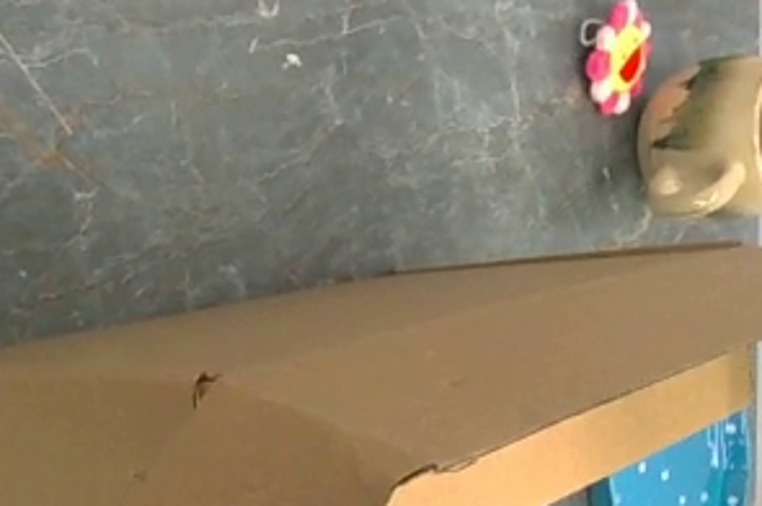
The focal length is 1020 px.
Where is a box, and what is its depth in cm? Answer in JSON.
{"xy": [293, 450], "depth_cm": 17.8}
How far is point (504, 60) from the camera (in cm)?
56.6
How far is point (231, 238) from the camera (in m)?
0.437
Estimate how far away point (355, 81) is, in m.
0.485
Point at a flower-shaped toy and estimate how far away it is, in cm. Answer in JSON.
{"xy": [621, 50], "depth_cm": 61.3}
